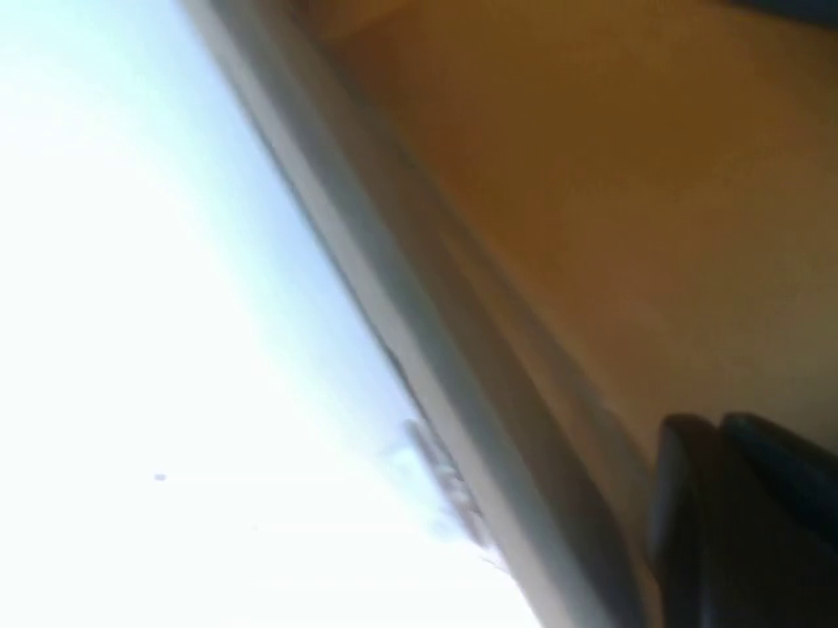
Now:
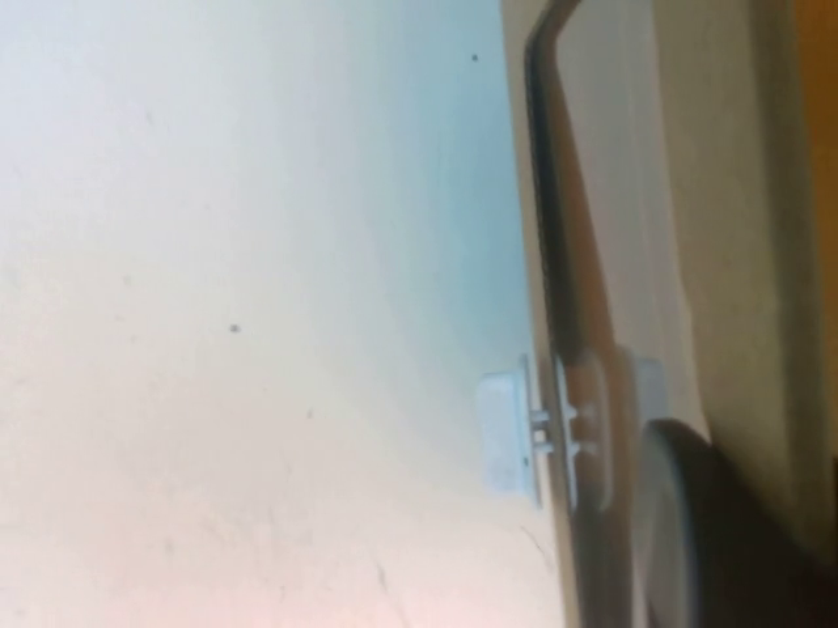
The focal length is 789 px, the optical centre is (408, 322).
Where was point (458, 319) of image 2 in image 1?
[349, 387]
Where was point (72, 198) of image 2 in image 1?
out of view
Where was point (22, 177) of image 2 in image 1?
out of view
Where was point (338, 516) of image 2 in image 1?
[301, 605]
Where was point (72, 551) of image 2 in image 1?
out of view
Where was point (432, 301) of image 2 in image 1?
[320, 380]
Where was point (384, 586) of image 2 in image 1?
out of view
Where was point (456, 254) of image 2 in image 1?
[327, 331]
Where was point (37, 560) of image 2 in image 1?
out of view
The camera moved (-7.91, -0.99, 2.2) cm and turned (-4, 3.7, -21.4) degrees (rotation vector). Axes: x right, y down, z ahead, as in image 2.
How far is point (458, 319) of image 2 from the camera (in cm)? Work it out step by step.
In image 1: (349, 387)
Lens distortion: small
Corrected for the turn = (349, 387) rotated by (4, -3.7, 21.4) degrees = (289, 298)
Disparity in x = 289 − 458 = -169 px
Pixels from centre = 289 − 408 = -119 px
Depth = (focal length × move right − pixels from centre × move ahead) / disparity = (789 × (-7.91) − (-119) × 2.2) / (-169) = (-6240.99 − (-261.8)) / (-169) = -5979.19 / (-169) = 35.4 cm
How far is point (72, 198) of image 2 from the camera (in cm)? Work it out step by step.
In image 1: out of view, so can't triangulate
Depth ≈ 33.3 cm
